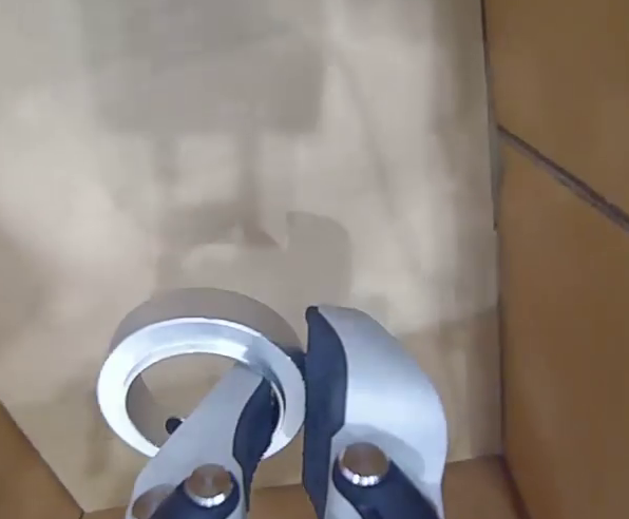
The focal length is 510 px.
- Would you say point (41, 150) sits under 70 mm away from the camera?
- Nope.
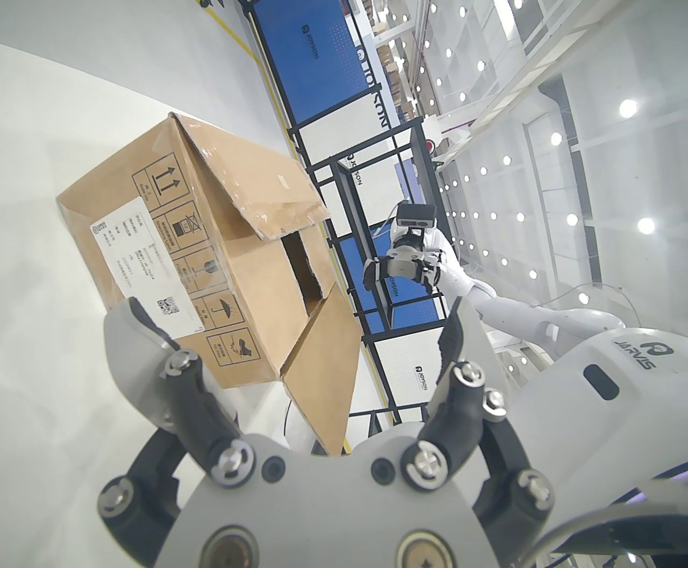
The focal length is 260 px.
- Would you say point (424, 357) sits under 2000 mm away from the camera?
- Nope.
